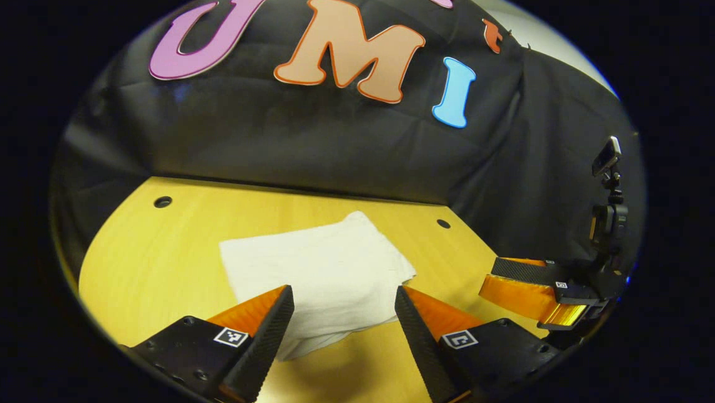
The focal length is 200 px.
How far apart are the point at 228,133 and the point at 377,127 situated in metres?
0.313

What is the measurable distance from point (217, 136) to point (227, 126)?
0.032m

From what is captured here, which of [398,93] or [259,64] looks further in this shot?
[398,93]

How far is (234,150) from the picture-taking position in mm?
346

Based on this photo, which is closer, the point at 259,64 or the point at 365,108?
the point at 259,64

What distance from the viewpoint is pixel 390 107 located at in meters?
0.385

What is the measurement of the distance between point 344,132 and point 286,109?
132 millimetres

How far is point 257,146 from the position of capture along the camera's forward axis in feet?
1.173

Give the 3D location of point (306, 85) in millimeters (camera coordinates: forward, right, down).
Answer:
(306, -92, -246)

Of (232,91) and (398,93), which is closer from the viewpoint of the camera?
(232,91)

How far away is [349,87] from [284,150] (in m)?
0.195

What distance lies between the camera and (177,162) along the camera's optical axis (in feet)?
1.016

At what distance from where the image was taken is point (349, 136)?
0.405 metres

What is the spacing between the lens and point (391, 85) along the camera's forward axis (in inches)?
13.70

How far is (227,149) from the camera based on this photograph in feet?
1.112

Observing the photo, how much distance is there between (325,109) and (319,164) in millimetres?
139

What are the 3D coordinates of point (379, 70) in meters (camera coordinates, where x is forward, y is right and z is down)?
(0.320, 0.048, -0.297)

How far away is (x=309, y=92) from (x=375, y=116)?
0.149 meters

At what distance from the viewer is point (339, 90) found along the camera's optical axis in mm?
331

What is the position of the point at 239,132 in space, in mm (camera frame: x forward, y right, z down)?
(324, -231, -158)

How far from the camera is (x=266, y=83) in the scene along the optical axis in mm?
279
